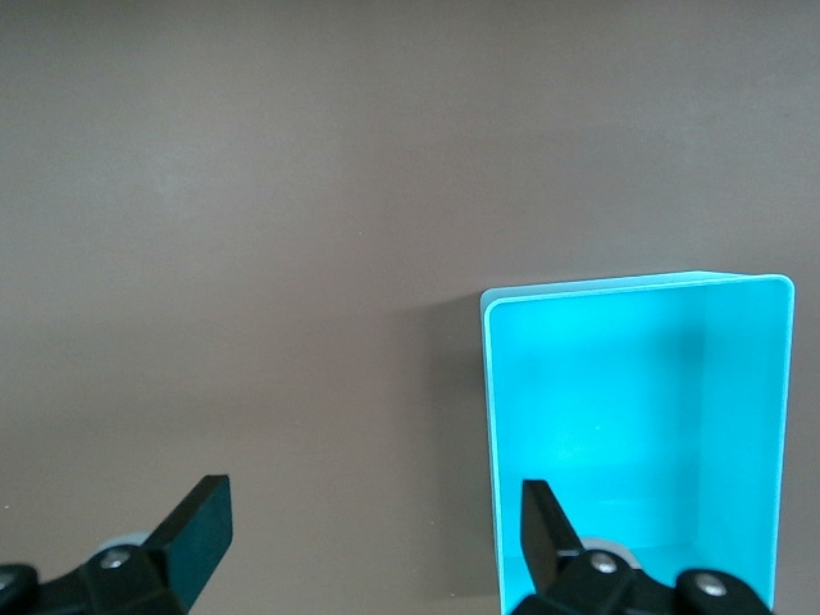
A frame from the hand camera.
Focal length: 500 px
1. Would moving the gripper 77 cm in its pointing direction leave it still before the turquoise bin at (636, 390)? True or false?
False.
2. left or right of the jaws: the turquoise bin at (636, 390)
Right.
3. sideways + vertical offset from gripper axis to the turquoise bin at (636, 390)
Right: 24.2 cm; down: 6.2 cm.
